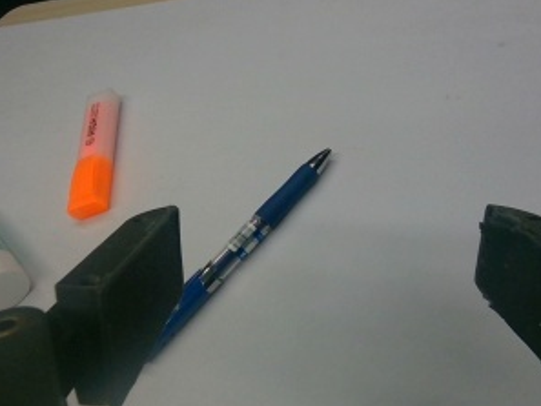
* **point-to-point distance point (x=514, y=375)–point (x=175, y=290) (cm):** 12.1
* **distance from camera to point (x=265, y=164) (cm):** 23.0
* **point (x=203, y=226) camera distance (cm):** 21.9
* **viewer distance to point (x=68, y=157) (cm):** 30.3
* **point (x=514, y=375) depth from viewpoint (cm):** 13.3
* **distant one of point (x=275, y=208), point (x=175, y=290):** point (x=275, y=208)
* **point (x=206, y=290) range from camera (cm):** 18.7
